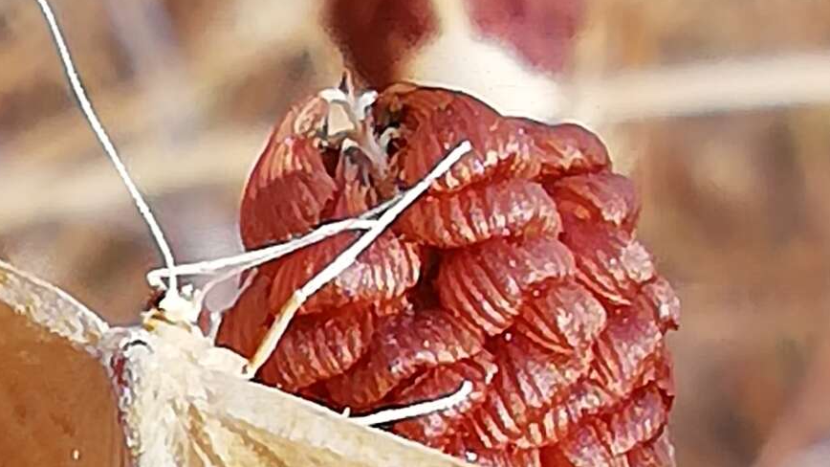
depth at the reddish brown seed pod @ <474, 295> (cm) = 7.4
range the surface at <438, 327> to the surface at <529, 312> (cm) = 0.2
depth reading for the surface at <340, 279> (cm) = 7.4
